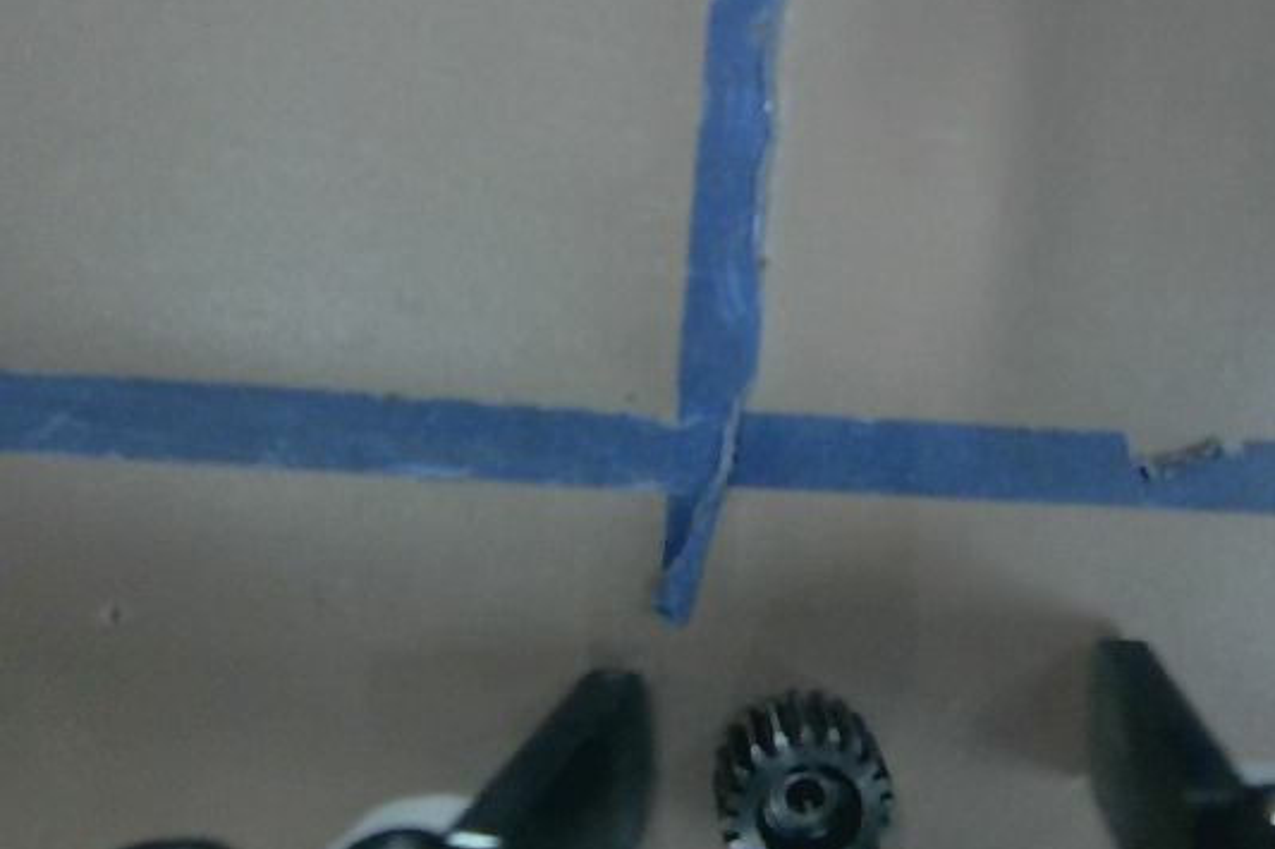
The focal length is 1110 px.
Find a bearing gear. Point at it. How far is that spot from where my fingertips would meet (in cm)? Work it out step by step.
Where the fingertips would meet: pixel (857, 694), depth ≈ 16.0 cm
Bearing gear: pixel (804, 792), depth ≈ 14.2 cm
Forward = object depth - fingertip depth = 14.2 - 16.0 = -1.8 cm
Right of the fingertips ≈ -0.8 cm
Down from the fingertips ≈ 0.6 cm
Total distance = √(forward² + right² + down²) = √((-1.8)² + (-0.8)² + 0.6²) = 2.1 cm
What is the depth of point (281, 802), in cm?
14.0
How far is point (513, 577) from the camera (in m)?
0.140
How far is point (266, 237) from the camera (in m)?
0.133
